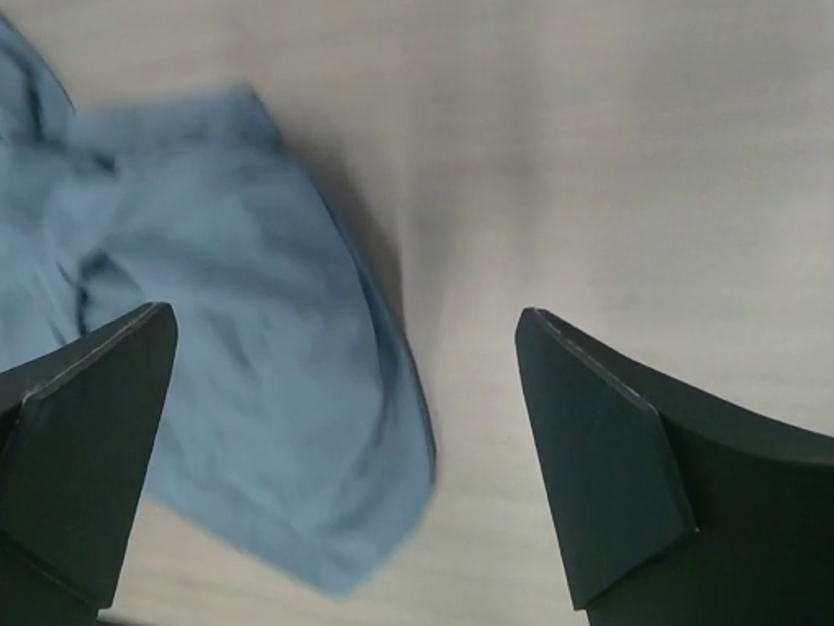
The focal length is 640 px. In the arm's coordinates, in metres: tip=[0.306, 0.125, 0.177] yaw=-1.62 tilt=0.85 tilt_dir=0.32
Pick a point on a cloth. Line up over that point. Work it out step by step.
Cloth: at (25, 218)
Where the gripper would land: (480, 249)
Error right in the image ≈ -0.221 m
Error up in the image ≈ 0.012 m
Image right, in the arm's axes = (cos(yaw), sin(yaw)) = (cos(-1.62), sin(-1.62)) = (-0.049, -0.999)
Image up, in the arm's axes = (-sin(yaw), cos(yaw)) = (0.999, -0.049)
Move = error right × image right + error up × image up = -0.221 × (-0.049, -0.999) + 0.012 × (0.999, -0.049) = (0.023, 0.220) m
Goal = tip + move = (0.306, 0.125) + (0.023, 0.220) = (0.329, 0.345) m
Length of the move = √(0.023² + 0.220²) = 0.221 m
Already lined up (within 0.02 m)? 0.221 ≥ 0.02, so no
